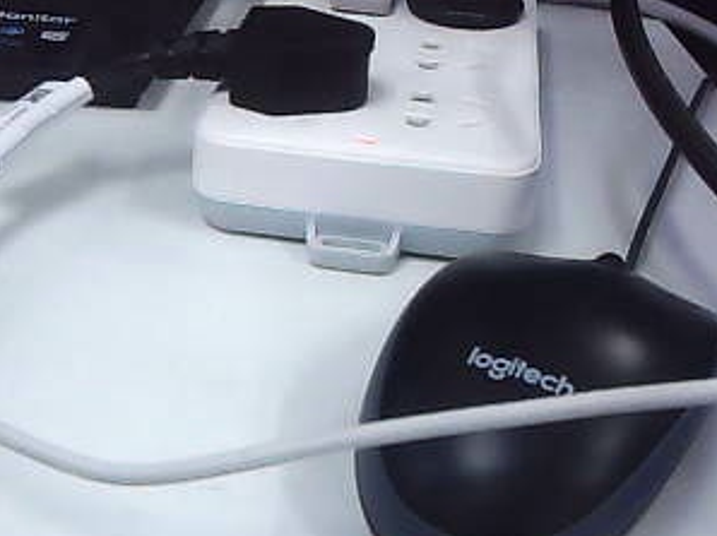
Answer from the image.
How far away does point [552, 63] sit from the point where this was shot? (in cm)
That's 44.3 cm.
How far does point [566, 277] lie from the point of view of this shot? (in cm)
It's roughly 23.4 cm from the lens.
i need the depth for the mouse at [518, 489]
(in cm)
Roughly 19.4 cm from the viewpoint.
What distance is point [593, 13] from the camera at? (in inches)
The depth is 19.9 in.
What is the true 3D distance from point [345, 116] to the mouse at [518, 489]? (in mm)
That's roughly 144 mm.
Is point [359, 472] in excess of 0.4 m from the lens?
no
